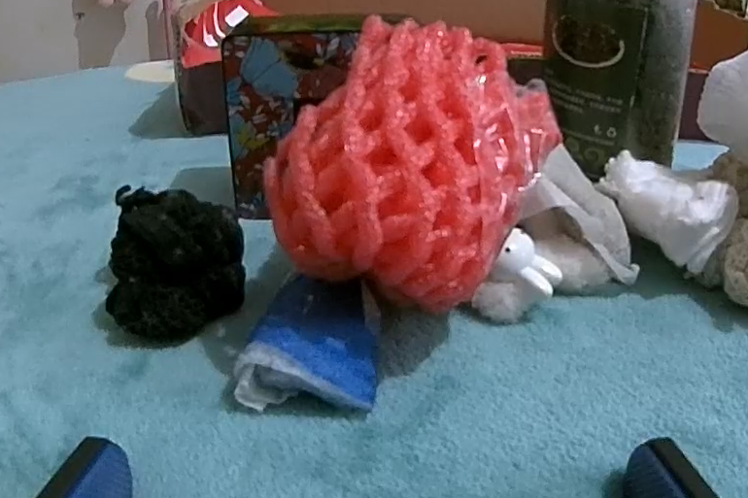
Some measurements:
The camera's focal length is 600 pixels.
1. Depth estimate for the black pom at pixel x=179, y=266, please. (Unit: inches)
5.5 in
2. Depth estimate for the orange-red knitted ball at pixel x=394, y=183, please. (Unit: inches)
4.4 in
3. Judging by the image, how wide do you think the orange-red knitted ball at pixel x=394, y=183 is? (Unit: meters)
0.051 m
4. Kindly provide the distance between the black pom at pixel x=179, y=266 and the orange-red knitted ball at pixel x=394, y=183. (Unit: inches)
2.4 in
